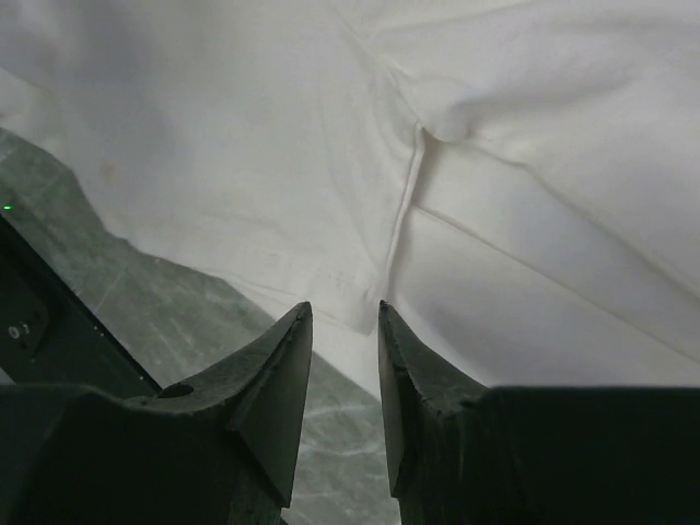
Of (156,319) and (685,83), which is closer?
(685,83)

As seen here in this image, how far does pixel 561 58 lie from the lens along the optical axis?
0.451 feet

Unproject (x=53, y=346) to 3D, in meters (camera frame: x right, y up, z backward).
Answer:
(-0.228, -0.064, -0.317)

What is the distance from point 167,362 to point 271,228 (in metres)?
0.137

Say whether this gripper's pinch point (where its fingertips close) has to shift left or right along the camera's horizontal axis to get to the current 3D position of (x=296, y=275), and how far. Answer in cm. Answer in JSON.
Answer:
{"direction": "left", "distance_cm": 2.4}

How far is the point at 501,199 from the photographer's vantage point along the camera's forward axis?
0.164m

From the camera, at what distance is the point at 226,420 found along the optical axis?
58 millimetres

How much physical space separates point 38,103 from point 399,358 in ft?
0.900

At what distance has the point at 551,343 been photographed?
176 millimetres

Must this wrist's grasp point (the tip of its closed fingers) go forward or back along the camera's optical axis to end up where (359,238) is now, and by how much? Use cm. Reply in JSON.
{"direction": "forward", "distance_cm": 3.8}

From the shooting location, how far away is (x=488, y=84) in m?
0.142

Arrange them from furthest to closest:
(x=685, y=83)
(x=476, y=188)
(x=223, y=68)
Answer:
(x=223, y=68) > (x=476, y=188) > (x=685, y=83)

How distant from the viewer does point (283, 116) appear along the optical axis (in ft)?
0.616

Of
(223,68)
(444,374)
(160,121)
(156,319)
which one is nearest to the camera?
(444,374)

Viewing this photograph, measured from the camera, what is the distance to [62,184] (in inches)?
10.40

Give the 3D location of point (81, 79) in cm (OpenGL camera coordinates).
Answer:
(-15.1, 9.8, -23.1)

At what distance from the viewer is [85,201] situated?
0.260 meters

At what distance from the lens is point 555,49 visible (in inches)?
5.39

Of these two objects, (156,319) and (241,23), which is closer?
(241,23)

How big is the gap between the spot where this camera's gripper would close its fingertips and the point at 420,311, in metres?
0.057

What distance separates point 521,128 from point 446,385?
0.109 m

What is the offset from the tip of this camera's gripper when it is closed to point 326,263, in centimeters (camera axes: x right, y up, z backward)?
(-1.0, 1.7, -5.0)

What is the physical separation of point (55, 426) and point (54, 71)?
0.278 m

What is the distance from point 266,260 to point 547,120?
137 millimetres

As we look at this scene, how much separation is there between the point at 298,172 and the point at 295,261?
4.3cm

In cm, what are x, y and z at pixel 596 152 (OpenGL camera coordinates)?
(8.1, 3.7, -14.5)
